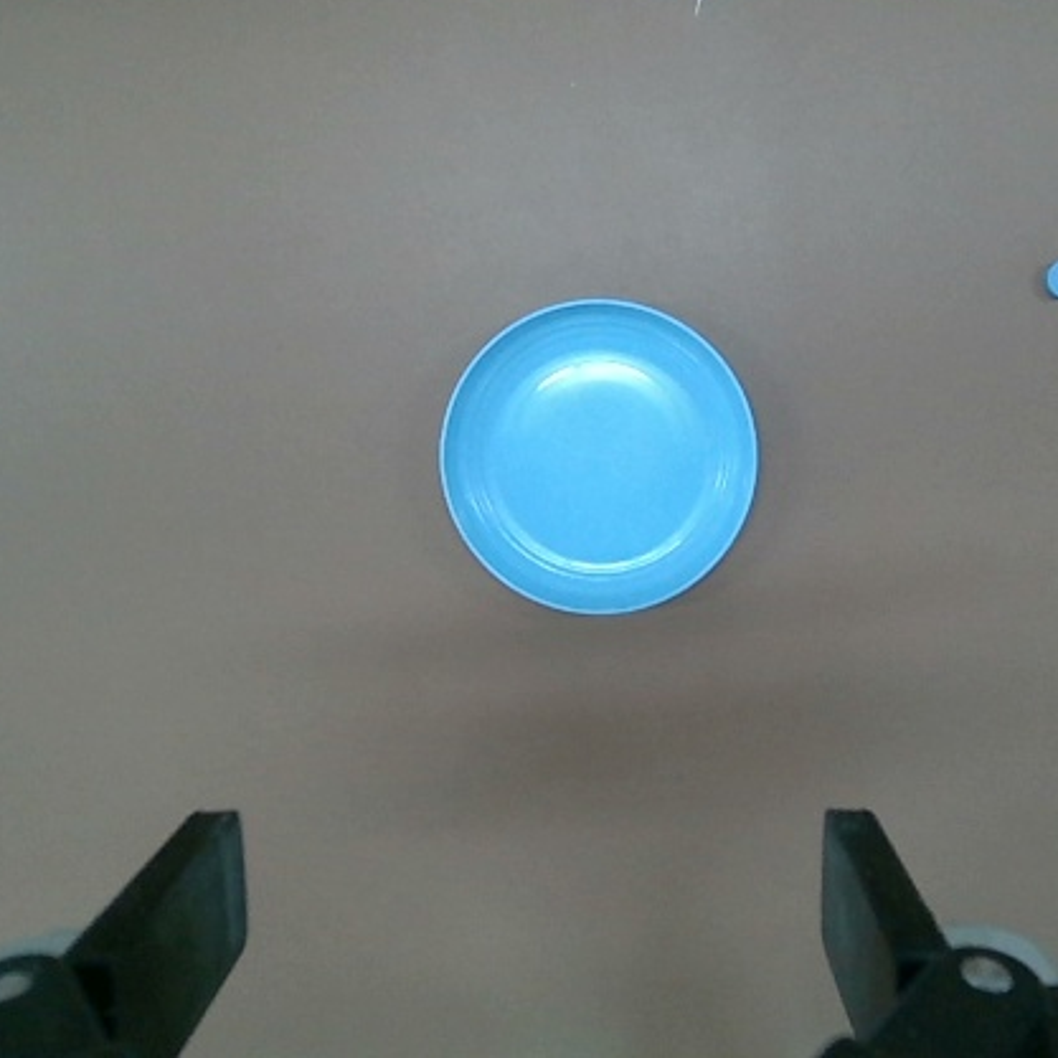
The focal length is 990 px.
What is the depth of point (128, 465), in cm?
64.7
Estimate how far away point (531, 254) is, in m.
0.625
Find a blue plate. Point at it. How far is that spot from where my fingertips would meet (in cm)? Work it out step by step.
Where the fingertips would meet: pixel (537, 831), depth ≈ 16.4 cm
Blue plate: pixel (600, 455), depth ≈ 62.9 cm
Ahead = object depth − fingertip depth = 62.9 − 16.4 = 46.5 cm
Right of the fingertips ≈ 1.1 cm
Down from the fingertips ≈ -6.5 cm
Straight-line distance = √(ahead² + right² + down²) = √(46.5² + 1.1² + (-6.5)²) = 47.0 cm
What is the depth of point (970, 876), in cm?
65.3
